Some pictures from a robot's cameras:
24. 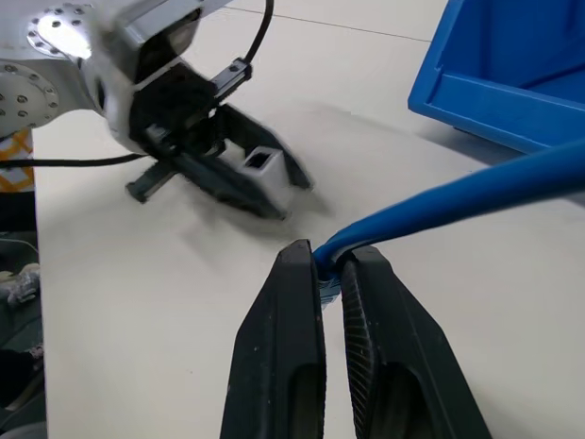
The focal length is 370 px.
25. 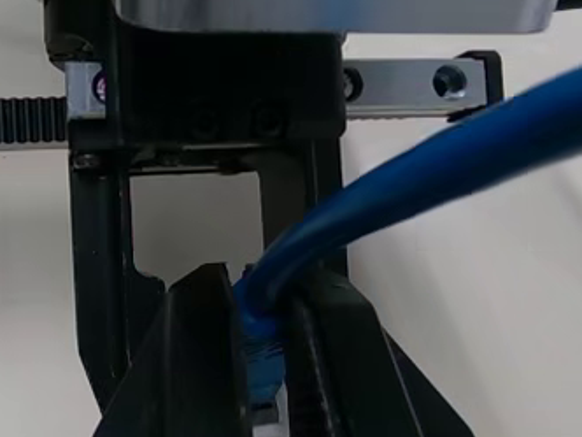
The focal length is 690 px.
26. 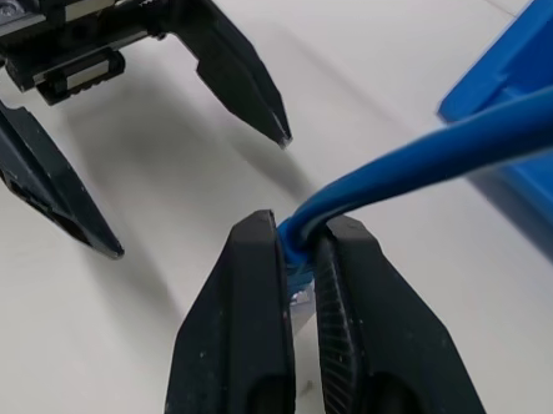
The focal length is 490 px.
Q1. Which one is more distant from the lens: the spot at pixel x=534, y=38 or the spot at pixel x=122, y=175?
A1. The spot at pixel x=122, y=175

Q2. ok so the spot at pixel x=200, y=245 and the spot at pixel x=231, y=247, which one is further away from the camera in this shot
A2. The spot at pixel x=200, y=245

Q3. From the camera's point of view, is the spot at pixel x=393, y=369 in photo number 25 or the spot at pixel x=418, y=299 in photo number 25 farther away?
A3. The spot at pixel x=418, y=299 in photo number 25

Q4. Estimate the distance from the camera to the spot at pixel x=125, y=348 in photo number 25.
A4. About 11.4 cm

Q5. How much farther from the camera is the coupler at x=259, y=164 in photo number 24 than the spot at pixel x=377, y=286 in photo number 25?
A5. 3.5 cm

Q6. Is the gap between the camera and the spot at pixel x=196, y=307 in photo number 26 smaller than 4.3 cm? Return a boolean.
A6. False

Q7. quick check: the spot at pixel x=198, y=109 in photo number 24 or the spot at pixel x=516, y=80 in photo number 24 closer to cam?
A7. The spot at pixel x=198, y=109 in photo number 24

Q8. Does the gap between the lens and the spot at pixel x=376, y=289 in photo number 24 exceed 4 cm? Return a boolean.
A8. True

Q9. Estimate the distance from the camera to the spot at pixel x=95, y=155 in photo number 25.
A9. About 11.3 cm

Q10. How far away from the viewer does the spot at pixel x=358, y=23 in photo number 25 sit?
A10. About 7.0 cm

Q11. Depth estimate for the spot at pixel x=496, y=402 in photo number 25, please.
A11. About 16.8 cm

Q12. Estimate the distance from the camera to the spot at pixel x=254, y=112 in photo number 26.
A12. About 18.9 cm

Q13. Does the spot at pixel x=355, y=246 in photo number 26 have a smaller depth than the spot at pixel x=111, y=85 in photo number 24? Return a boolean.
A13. True

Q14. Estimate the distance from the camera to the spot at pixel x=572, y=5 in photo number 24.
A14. About 24.6 cm

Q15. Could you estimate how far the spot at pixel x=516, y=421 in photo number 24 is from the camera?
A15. About 13.4 cm

